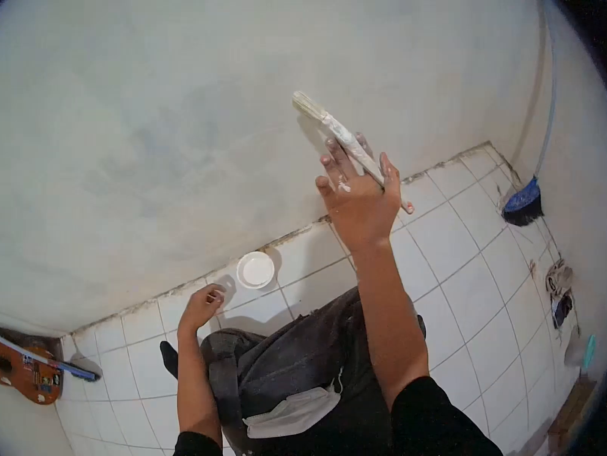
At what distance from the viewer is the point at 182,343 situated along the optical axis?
394 mm

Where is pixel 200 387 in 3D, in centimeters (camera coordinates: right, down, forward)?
(-18.5, 30.2, 33.0)

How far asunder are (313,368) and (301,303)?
23.1cm

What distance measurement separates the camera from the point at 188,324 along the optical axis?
1.381ft

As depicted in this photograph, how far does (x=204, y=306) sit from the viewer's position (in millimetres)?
466

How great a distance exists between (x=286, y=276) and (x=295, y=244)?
0.318 ft

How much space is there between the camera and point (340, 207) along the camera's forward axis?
312 mm

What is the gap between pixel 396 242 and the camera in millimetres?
641

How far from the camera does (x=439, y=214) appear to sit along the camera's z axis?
0.651 metres

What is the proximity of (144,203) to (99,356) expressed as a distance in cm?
77.0

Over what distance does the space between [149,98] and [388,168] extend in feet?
1.125

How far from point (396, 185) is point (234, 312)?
0.536m

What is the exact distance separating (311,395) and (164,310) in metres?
0.524

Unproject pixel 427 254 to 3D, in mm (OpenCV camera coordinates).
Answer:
(360, 73, 603)

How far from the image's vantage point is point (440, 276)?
56.8 centimetres

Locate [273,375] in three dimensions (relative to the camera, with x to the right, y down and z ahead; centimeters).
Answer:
(-4.8, 26.7, 35.9)

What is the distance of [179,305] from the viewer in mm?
621

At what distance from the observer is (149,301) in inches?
24.71
